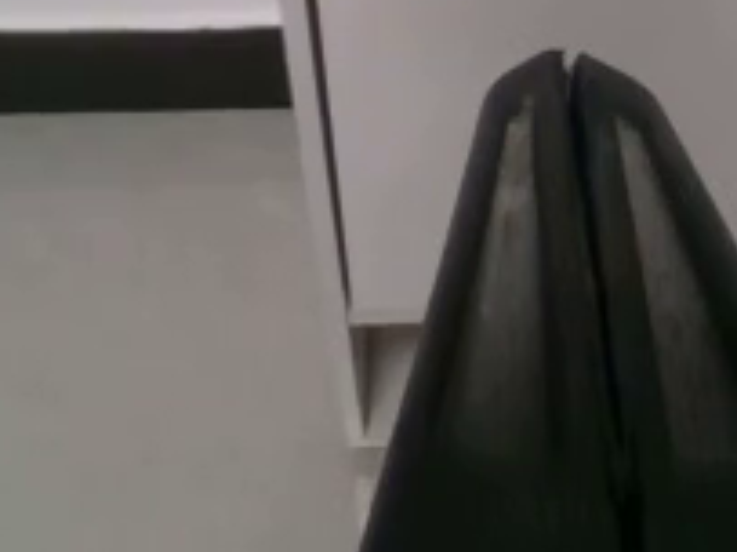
As the crow flies, the surface at (393, 274) to the surface at (321, 248) is 34 mm.
As the crow flies, the surface at (45, 248) to the surface at (248, 143) is 127 mm.
Of the surface at (30, 114) and the surface at (622, 16), the camera is closer to the surface at (622, 16).
Measured from the camera, the farther of the surface at (1, 404) and the surface at (321, 248) is the surface at (1, 404).
From the lens, the surface at (45, 248) is about 673 mm away.
The surface at (393, 274) is at a depth of 478 mm.
The distance between the lens and the surface at (248, 143) is 700 mm.
